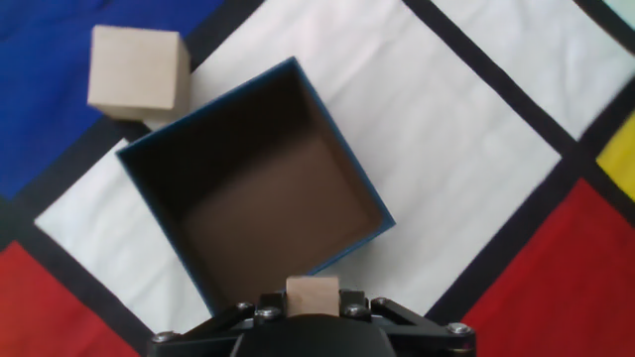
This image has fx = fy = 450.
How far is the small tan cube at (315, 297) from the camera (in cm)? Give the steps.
Actual span ≈ 1.7 cm
Edges: (287, 297), (339, 297)
Span in the image = 339 - 287 = 52 px
Distance from the camera = focal length · actual span / span in the image = 450 · 1.7 / 52 = 14.7 cm
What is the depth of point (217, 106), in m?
0.337
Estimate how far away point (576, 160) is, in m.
0.429
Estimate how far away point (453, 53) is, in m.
0.423
